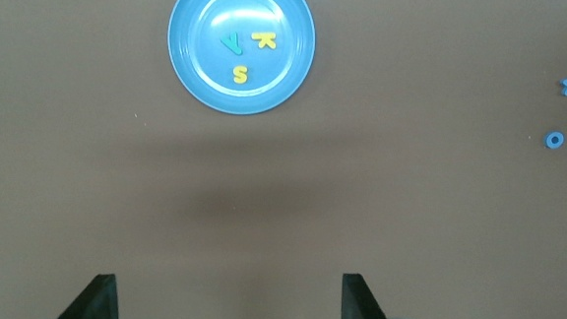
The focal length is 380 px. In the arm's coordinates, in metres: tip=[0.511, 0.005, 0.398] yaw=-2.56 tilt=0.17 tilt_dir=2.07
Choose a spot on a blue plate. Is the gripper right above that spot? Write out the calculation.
Blue plate: at (242, 31)
Where the gripper would land: (251, 114)
Offset right in the image ≈ -0.010 m
Offset up in the image ≈ 0.113 m
Image right, in the arm's axes = (cos(yaw), sin(yaw)) = (cos(-2.56), sin(-2.56)) = (-0.836, -0.549)
Image up, in the arm's axes = (-sin(yaw), cos(yaw)) = (0.549, -0.836)
Move = offset right × image right + offset up × image up = -0.010 × (-0.836, -0.549) + 0.113 × (0.549, -0.836) = (0.070, -0.089) m
New position = tip + move = (0.511, 0.005) + (0.070, -0.089) = (0.581, -0.084) m
Length of the move = √(0.070² + (-0.089)²) = 0.113 m
Lined up (within 0.02 m)? 0.113 ≥ 0.02, so no
